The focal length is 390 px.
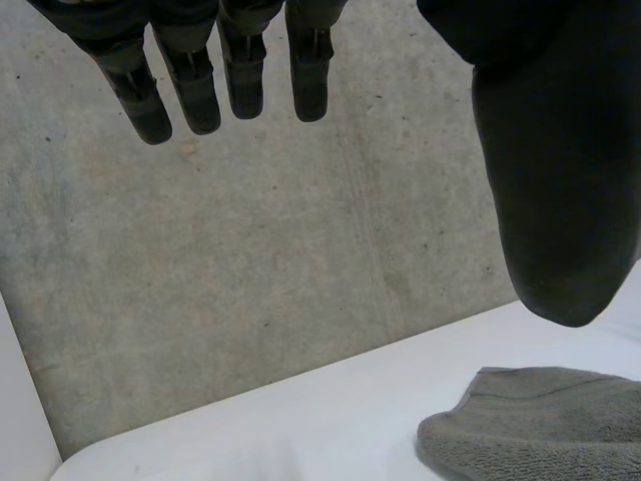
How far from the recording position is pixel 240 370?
2.166 feet

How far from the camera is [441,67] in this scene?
69.1cm

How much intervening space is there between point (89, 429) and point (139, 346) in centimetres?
15.3

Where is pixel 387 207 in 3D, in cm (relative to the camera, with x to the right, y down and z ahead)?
(11.5, -6.3, 69.0)

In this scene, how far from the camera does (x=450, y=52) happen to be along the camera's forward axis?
27.30 inches

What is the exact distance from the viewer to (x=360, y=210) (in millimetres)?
681

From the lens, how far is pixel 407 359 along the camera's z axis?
25.34 inches

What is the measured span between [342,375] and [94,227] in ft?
1.488

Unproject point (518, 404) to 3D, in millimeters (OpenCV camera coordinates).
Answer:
(233, 190, 461)

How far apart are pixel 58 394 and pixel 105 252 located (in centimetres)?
23.6

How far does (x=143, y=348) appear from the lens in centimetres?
62.9

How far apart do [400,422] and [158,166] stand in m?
0.513

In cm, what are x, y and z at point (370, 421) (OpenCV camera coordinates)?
(6.5, 23.7, 52.2)

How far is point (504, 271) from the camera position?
0.746 metres

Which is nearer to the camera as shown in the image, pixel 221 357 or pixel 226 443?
pixel 226 443

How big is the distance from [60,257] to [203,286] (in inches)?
8.58

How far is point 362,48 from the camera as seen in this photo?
66.2 cm

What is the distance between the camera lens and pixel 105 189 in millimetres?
602

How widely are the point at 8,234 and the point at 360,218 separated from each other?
54.5 centimetres

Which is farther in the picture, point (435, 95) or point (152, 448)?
point (435, 95)

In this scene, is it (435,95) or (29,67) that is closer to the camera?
(29,67)
